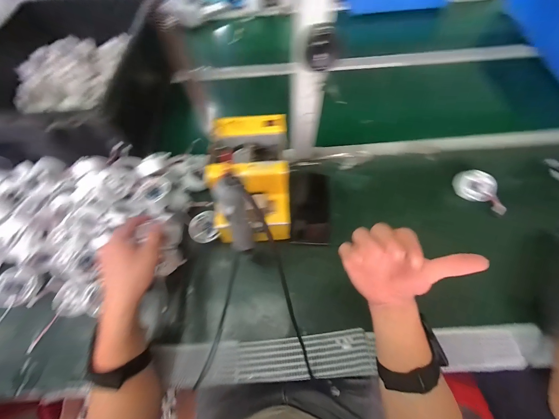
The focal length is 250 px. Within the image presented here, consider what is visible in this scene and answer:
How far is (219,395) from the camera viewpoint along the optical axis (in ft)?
1.716

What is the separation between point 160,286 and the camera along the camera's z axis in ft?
1.423

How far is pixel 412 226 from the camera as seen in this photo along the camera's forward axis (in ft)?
1.696

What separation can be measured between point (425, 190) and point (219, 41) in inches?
34.16

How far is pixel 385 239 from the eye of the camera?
0.819ft

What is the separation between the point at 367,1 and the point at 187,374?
120.0 cm

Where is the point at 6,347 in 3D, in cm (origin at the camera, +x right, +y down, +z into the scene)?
(-44.9, 22.7, 40.5)

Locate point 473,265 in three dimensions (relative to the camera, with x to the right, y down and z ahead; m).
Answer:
(0.199, 0.058, 0.253)

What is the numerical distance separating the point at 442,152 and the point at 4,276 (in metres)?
0.882

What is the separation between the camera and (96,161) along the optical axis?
1.678 feet

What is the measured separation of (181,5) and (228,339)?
106.3cm

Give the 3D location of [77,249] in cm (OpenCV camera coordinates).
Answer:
(-36.8, 7.3, 45.0)

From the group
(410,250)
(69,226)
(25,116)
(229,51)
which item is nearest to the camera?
(410,250)

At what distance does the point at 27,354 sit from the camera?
0.399 m

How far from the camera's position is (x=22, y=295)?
16.99 inches

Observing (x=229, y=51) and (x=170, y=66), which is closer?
(x=170, y=66)

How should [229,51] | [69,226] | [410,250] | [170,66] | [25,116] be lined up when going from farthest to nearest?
[229,51] > [170,66] > [25,116] > [69,226] > [410,250]

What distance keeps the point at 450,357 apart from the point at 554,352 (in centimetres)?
13.3

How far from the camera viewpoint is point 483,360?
0.388m

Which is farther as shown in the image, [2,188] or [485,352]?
[2,188]

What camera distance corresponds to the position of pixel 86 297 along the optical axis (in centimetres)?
41.6

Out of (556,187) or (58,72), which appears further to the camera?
(58,72)

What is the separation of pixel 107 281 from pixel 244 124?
0.305 metres
